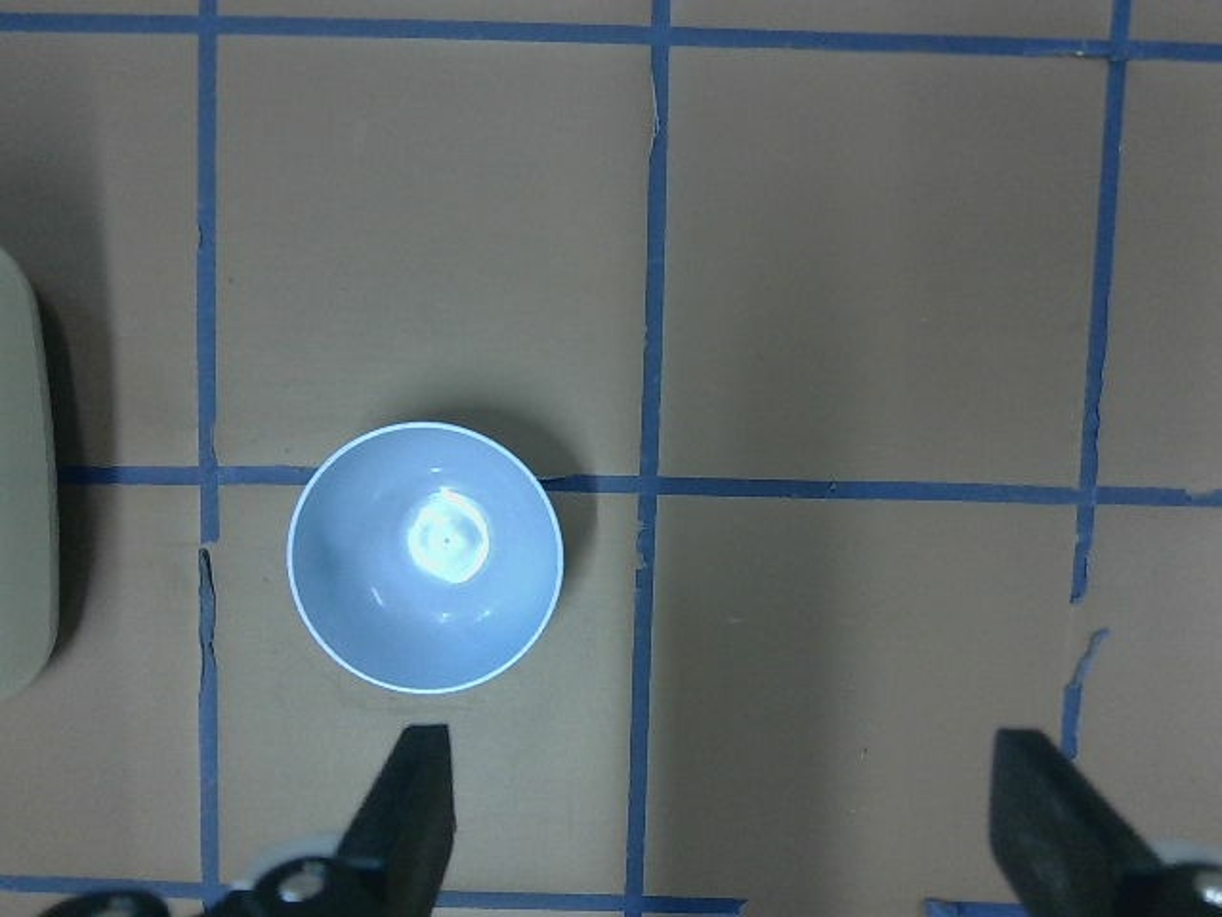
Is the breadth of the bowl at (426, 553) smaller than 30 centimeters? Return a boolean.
true
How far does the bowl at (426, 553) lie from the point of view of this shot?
0.492 meters
